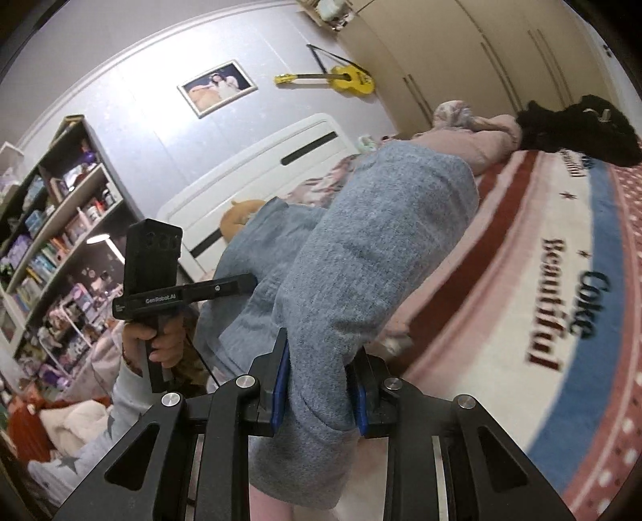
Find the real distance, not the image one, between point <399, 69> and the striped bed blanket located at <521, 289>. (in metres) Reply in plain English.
A straight line from point <399, 69> to the striped bed blanket located at <521, 289> would be 2.211 m long.
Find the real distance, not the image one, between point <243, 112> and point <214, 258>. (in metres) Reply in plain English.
A straight line from point <243, 112> to point <214, 258> would be 1.079 m long.
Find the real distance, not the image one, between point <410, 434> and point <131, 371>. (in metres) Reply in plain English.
A straight line from point <410, 434> to point <131, 371> would be 0.339 m long.
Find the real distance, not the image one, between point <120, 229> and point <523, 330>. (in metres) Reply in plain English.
A straight line from point <120, 229> to point <523, 330> would be 1.726 m long.
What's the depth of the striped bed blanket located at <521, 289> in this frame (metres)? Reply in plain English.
The striped bed blanket located at <521, 289> is at a depth of 0.293 m.
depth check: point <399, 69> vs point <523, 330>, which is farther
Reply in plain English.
Looking at point <399, 69> and point <523, 330>, the one further back is point <399, 69>.
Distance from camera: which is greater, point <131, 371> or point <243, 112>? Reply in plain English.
Between point <131, 371> and point <243, 112>, the object deeper in the scene is point <243, 112>.
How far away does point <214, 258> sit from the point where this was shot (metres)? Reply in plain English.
In camera coordinates, point <214, 258> has a depth of 1.369 m.
